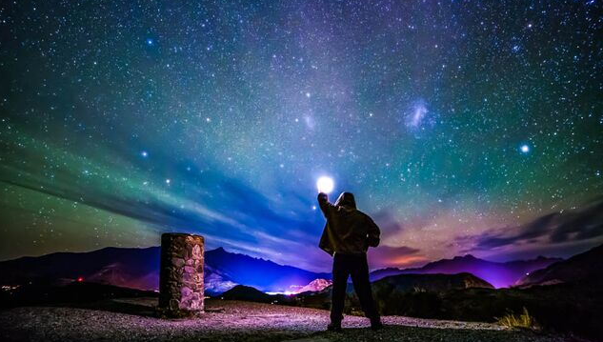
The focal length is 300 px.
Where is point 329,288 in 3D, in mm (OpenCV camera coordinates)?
(1429, 6138, 15562)

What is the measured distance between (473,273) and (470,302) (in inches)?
410

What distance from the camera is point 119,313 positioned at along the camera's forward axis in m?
7.84

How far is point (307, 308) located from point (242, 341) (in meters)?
7.60

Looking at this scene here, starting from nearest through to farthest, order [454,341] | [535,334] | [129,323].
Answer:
[454,341], [535,334], [129,323]

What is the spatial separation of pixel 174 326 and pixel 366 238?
4.54 meters

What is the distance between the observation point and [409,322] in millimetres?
7236

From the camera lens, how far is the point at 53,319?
21.0 feet

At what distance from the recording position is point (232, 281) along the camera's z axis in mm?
71693

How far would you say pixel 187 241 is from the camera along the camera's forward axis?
9001 millimetres

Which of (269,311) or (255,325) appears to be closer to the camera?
(255,325)

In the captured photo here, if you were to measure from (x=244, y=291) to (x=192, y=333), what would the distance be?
14.6 metres

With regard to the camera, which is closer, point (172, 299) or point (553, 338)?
point (553, 338)

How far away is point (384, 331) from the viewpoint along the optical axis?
509 centimetres

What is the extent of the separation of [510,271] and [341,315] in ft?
222

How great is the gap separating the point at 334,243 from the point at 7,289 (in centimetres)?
1542

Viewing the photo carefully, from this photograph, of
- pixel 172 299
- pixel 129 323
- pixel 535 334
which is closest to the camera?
pixel 535 334

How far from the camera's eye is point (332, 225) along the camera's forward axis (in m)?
5.62

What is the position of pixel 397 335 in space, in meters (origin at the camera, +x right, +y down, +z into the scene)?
(1.49, 2.57, 4.64)

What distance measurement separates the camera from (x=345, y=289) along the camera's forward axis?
520cm

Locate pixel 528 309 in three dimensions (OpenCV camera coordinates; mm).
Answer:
(6457, 3975, 8517)

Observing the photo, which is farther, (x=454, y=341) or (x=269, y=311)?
(x=269, y=311)

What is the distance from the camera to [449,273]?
62.5 ft
